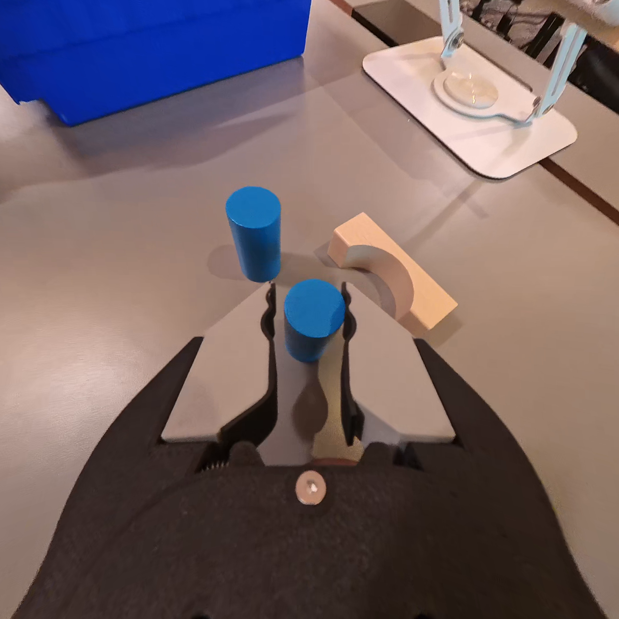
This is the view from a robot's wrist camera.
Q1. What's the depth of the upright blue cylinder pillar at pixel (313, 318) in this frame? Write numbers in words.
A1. twelve centimetres

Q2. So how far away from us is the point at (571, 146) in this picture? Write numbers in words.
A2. twenty-nine centimetres

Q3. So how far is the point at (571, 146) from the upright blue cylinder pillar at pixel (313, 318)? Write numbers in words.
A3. thirty-nine centimetres

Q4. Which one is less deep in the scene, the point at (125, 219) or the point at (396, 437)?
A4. the point at (396, 437)

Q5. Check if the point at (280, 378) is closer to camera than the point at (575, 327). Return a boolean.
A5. true

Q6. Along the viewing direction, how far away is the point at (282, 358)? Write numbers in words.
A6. seventeen centimetres

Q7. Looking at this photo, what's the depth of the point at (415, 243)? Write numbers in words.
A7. twenty-two centimetres

